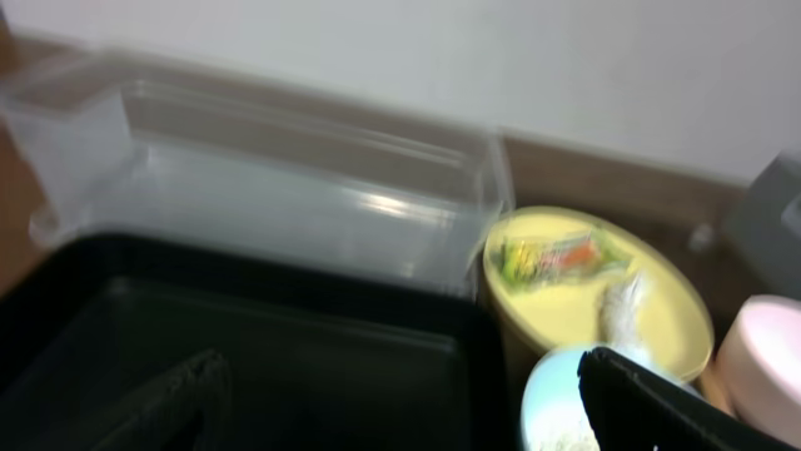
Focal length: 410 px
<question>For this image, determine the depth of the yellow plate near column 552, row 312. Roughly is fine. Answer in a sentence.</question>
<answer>Its depth is about 13 inches.</answer>
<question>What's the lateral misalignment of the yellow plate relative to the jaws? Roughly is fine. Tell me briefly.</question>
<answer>From here, 5 inches to the right.</answer>
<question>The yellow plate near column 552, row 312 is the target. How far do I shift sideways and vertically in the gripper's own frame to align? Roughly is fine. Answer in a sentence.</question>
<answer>In the gripper's frame, pointing the fingers straight at the yellow plate near column 552, row 312 calls for a shift of 5 inches to the right and 5 inches down.</answer>
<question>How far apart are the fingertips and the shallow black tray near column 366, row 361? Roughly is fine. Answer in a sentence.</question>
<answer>It's 7 inches.</answer>
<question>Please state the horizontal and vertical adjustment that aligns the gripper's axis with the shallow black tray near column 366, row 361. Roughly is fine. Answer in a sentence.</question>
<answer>The gripper should go 1 inch to the left and 5 inches down.</answer>
